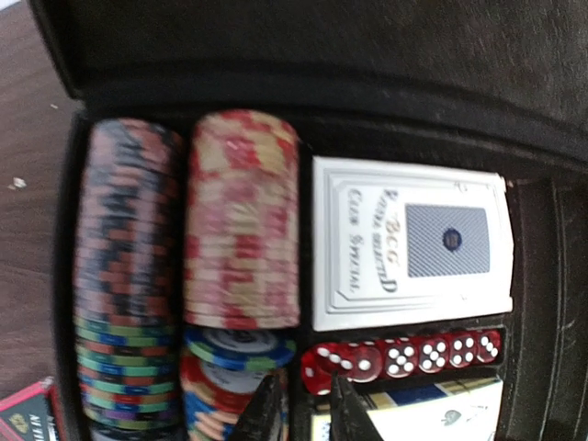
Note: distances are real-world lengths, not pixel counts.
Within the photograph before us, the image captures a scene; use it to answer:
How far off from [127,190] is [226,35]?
64mm

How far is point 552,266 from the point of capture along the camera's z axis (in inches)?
5.21

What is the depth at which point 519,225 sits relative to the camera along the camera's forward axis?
0.483ft

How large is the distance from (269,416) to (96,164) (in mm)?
97

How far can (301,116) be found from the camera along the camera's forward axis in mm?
106

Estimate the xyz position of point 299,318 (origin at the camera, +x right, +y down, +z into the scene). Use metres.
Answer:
(-0.001, 0.033, 0.112)

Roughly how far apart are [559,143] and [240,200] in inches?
6.59

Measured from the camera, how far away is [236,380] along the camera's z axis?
0.301 ft

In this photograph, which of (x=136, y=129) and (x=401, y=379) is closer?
(x=136, y=129)

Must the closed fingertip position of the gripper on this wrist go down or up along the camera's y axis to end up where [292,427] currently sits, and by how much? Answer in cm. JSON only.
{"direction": "down", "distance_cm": 2.5}

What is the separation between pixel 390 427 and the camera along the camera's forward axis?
0.10m

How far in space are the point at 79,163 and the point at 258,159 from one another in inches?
2.98

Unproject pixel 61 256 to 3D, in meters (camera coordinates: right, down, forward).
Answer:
(-0.093, 0.011, 0.095)

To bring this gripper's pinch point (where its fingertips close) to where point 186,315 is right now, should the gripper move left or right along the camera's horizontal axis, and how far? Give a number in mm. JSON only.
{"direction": "left", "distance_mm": 40}

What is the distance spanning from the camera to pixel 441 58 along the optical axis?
0.338 feet

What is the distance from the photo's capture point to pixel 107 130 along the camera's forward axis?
9.1 cm

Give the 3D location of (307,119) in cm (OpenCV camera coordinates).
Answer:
(0.2, -3.9, 10.6)

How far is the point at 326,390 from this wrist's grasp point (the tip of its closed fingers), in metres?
0.02

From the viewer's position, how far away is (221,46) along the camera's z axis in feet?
0.32

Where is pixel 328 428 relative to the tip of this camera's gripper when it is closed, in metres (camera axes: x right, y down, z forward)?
(0.009, 0.024, 0.009)

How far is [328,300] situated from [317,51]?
92mm

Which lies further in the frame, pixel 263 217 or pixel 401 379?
pixel 401 379

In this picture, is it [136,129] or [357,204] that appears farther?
[357,204]

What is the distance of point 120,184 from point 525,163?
17.8cm

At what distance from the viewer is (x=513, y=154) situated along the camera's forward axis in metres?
0.12
